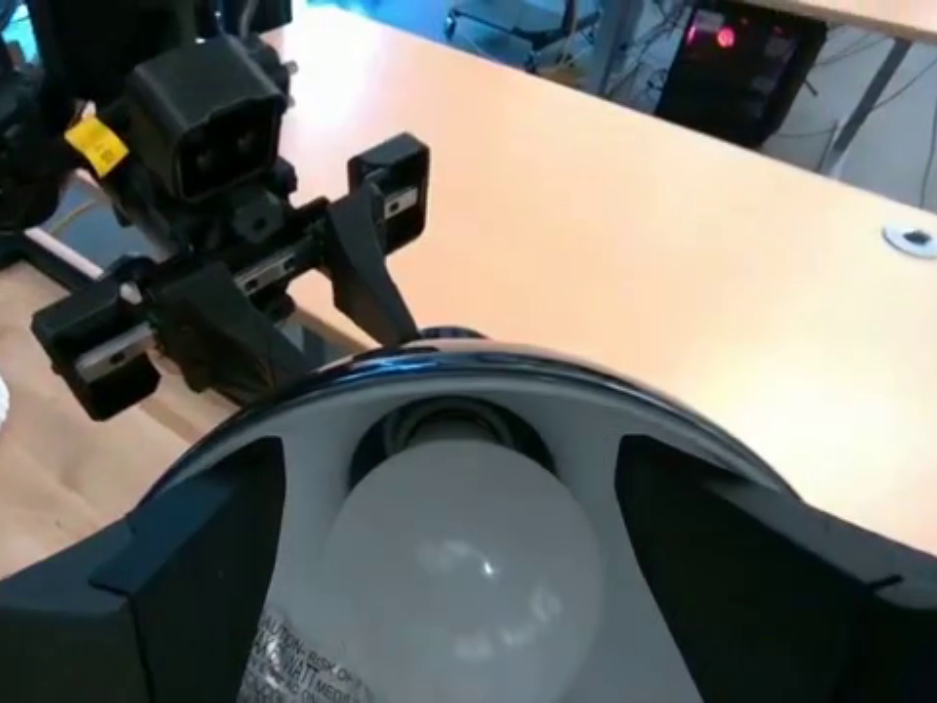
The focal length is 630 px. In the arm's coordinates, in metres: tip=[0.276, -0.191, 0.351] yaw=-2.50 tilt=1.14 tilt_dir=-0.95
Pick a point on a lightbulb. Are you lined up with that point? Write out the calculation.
Lightbulb: at (463, 557)
Spot straight below the gripper: (456, 460)
Gap right in the picture: about 0.005 m
Gap up in the picture: about -0.002 m
Picture right, in the arm's axes = (cos(yaw), sin(yaw)) = (cos(-2.50), sin(-2.50)) = (-0.801, -0.598)
Picture up, in the arm's axes = (-sin(yaw), cos(yaw)) = (0.598, -0.801)
Move = gap right * picture right + gap up * picture up = 0.005 * (-0.801, -0.598) + (-0.002) * (0.598, -0.801) = (-0.005, -0.001) m
Target = tip + move = (0.276, -0.191) + (-0.005, -0.001) = (0.271, -0.192) m
Length of the move = sqrt((-0.005)^2 + (-0.001)^2) = 0.005 m
Lined up (within 0.02 m)? 0.005 < 0.02, so yes
